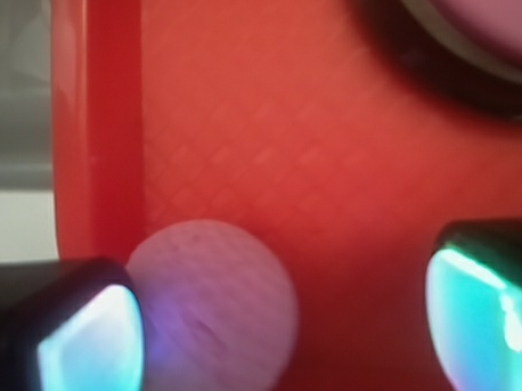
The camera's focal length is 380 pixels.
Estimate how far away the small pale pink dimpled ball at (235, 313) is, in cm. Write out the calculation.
Physical span ≈ 3.4 cm
Edge pixels: (145, 324), (296, 307)
Span in pixels = √((296 − 145)² + (324 − 307)²) = 152 px
Depth = focal length × physical span / span in pixels = 380 × 3.4 / 152 = 8.5 cm
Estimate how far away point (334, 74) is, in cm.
9.7
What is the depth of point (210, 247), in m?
0.085
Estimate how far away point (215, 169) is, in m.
0.103
